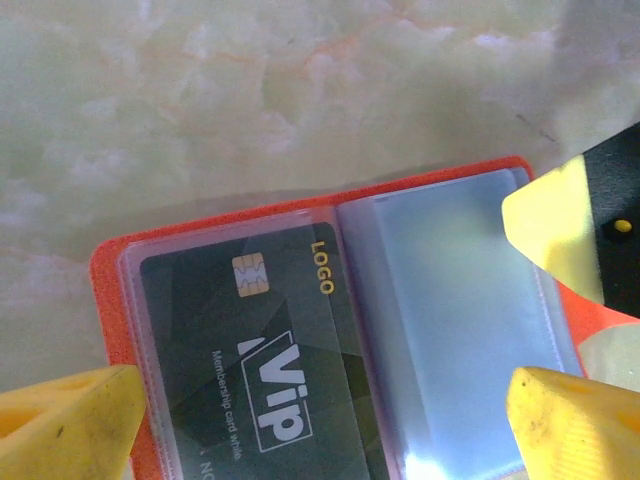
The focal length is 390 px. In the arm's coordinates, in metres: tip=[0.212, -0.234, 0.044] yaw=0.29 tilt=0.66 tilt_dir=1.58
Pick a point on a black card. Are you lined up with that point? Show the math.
Black card: at (267, 394)
Where the gripper would land if it went straight down: (312, 352)
Gap right in the picture: about -0.013 m
Gap up in the picture: about -0.011 m
Picture right, in the arm's axes = (cos(yaw), sin(yaw)) = (cos(0.29), sin(0.29)) = (0.958, 0.286)
Picture up, in the arm's axes = (-sin(yaw), cos(yaw)) = (-0.286, 0.958)
Move = gap right * picture right + gap up * picture up = -0.013 * (0.958, 0.286) + (-0.011) * (-0.286, 0.958) = (-0.009, -0.014) m
Target = tip + move = (0.212, -0.234) + (-0.009, -0.014) = (0.203, -0.248) m
Length of the move = sqrt((-0.009)^2 + (-0.014)^2) = 0.017 m
Lined up (within 0.02 m)? 0.017 < 0.02, so yes
